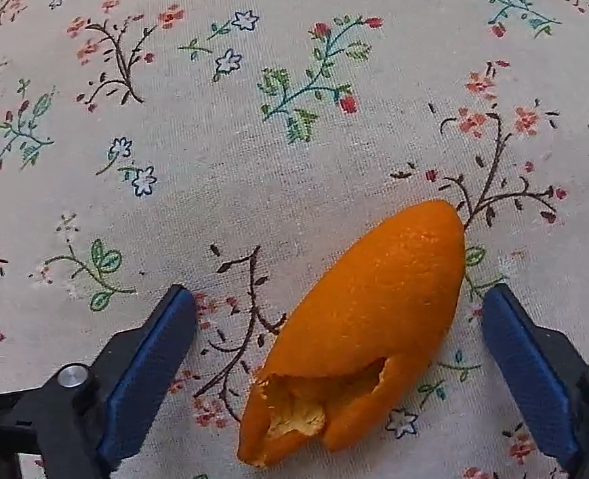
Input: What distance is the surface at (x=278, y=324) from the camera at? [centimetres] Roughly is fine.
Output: About 12 centimetres from the camera.
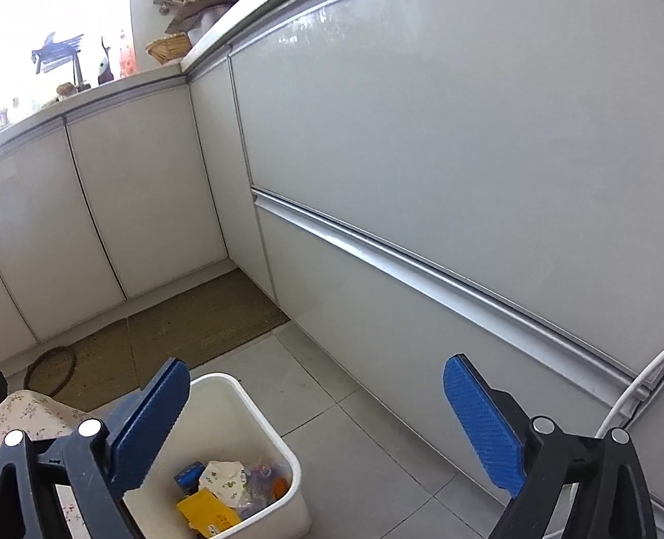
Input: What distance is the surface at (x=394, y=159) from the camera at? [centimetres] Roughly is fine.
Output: About 31 centimetres from the camera.
